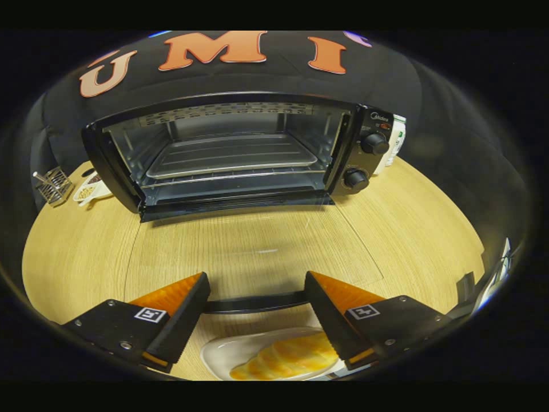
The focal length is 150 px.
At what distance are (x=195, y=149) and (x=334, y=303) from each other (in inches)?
11.78

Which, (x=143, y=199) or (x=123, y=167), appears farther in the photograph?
(x=143, y=199)

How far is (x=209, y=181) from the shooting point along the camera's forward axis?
0.20 m

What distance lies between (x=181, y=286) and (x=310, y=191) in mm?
234

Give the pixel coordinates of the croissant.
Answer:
[288,357]

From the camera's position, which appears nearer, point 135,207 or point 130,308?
point 130,308

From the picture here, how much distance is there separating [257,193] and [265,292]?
139mm

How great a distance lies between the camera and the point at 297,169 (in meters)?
0.24

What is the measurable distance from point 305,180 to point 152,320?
270 mm

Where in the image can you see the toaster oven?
(234, 154)

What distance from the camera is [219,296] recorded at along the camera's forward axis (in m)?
0.13

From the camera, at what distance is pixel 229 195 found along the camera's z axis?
0.679ft

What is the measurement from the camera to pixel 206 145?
0.24 meters

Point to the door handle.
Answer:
[257, 303]

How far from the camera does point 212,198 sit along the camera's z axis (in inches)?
7.84

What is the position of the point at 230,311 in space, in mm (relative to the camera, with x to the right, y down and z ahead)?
(-40, 112, 121)

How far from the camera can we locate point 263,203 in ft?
0.73

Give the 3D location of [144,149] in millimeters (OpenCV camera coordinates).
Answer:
(-191, -109, 151)

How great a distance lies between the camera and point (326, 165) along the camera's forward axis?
22.0cm

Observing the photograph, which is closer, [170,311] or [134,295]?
[170,311]
